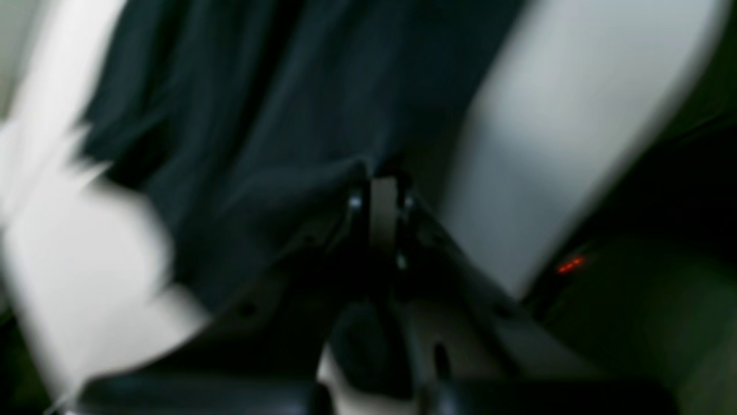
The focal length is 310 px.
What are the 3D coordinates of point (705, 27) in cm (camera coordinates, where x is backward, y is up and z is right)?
(-12.0, 7.2, 13.1)

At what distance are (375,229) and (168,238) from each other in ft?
0.765

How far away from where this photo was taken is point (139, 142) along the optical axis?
0.273 metres

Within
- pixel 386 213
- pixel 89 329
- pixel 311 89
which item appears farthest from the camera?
pixel 89 329

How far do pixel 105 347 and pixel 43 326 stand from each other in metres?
0.174

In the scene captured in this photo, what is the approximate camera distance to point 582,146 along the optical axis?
141 mm

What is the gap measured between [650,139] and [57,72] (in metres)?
0.593

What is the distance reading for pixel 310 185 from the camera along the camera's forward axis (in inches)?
7.84

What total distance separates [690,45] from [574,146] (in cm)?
5.4

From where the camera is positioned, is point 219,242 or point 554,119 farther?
point 219,242

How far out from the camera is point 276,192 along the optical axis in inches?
8.22

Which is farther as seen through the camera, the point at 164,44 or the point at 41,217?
the point at 41,217

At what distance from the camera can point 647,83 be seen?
130 millimetres

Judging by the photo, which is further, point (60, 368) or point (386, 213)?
point (60, 368)

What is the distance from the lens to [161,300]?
29.7cm

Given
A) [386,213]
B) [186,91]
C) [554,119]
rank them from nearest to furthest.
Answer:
[386,213]
[554,119]
[186,91]

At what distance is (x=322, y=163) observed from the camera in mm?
196

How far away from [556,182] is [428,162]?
0.203ft

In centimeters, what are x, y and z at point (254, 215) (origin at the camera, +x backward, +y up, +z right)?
(-21.7, -0.3, -8.3)

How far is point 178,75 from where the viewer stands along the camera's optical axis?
253mm

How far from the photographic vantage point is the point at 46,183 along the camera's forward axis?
1.341 feet

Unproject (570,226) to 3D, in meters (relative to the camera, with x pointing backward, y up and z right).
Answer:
(-0.146, -0.007, 0.092)

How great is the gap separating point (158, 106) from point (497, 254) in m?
0.288
